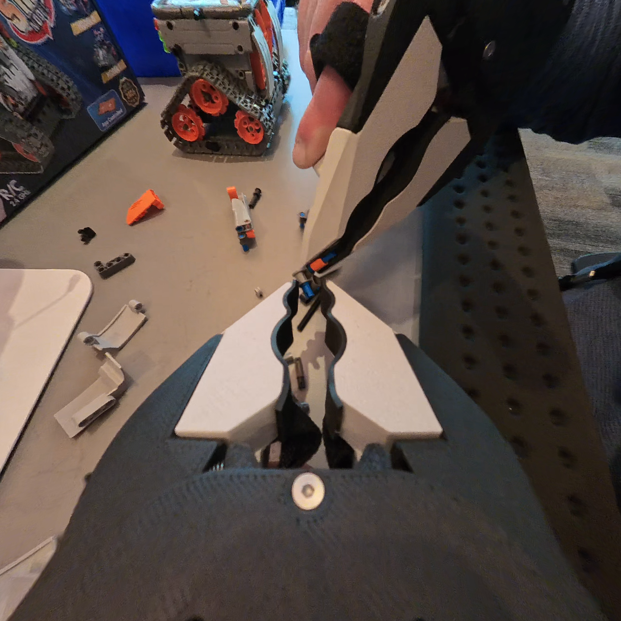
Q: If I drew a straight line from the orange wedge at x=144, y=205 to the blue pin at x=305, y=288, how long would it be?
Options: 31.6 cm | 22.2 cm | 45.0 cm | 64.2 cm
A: 22.2 cm
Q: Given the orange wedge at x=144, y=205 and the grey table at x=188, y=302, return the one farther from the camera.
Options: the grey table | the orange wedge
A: the orange wedge
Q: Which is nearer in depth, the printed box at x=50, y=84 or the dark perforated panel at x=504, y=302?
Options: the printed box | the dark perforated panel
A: the dark perforated panel
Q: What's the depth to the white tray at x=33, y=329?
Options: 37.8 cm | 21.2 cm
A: 21.2 cm
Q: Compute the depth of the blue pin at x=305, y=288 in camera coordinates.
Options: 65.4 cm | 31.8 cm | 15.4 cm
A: 15.4 cm
